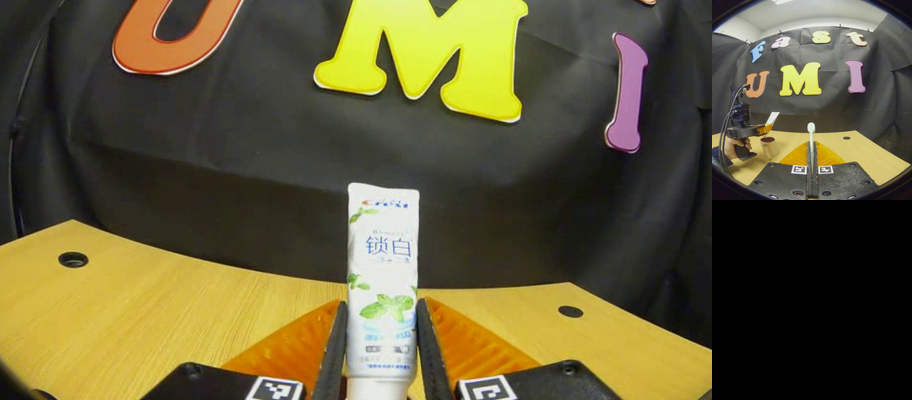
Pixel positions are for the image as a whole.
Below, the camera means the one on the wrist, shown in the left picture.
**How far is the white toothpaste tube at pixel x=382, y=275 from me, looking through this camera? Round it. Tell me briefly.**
13 centimetres from the camera.

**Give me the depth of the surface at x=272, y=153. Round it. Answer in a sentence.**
I'd say 44 centimetres.

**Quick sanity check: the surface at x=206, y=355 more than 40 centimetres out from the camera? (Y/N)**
N

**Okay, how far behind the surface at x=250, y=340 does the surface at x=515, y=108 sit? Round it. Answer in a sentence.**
The surface at x=515, y=108 is farther by 15 centimetres.

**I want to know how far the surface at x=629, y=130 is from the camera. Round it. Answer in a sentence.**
It's about 43 centimetres away.

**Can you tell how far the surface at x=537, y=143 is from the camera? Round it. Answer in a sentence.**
Its depth is about 46 centimetres.

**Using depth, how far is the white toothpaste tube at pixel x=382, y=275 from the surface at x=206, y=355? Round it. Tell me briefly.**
Roughly 25 centimetres in a straight line.

